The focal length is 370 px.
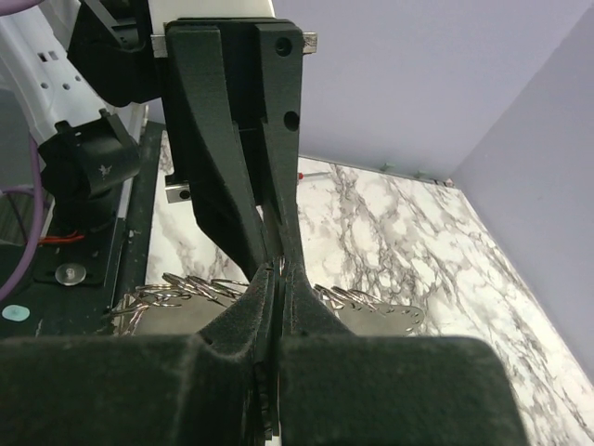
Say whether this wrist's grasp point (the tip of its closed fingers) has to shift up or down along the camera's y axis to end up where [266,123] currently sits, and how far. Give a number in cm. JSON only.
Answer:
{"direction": "up", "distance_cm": 6.6}

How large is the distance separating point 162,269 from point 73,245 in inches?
4.14

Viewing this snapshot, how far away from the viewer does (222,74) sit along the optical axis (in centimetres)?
15.5

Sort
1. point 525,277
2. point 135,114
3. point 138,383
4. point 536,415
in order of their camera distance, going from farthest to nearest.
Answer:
1. point 525,277
2. point 135,114
3. point 536,415
4. point 138,383

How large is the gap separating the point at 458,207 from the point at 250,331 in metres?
0.855

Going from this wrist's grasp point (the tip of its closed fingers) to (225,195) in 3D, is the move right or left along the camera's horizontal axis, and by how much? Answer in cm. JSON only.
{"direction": "left", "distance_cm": 2.7}

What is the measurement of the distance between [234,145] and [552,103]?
2.655 feet

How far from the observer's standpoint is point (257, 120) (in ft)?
0.548

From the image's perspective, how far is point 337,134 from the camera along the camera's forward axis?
789 mm

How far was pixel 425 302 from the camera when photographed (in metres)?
0.591

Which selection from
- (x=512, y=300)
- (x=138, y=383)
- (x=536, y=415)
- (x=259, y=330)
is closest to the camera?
(x=138, y=383)

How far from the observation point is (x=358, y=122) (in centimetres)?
77.6

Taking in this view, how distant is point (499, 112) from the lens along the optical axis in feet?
2.716

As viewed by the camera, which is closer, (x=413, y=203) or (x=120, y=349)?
(x=120, y=349)

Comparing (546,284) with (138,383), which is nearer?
(138,383)

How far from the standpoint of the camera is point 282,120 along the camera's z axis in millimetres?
168

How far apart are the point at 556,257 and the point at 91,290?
784mm

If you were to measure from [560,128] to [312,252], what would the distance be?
56.1cm

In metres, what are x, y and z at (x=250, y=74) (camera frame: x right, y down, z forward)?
(-0.023, -0.068, 0.164)

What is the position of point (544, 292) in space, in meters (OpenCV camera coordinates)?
(0.480, 0.131, 0.707)

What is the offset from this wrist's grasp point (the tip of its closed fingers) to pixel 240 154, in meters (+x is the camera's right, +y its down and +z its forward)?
(-0.020, -0.051, 0.012)

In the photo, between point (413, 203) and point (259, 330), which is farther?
point (413, 203)

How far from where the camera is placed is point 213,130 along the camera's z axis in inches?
6.12

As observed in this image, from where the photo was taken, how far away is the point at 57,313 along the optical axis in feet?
1.239

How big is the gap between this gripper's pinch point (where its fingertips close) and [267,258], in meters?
0.012

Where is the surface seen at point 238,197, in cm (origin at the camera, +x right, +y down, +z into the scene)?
(-2.6, -1.2, 15.8)

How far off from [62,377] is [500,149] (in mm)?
950
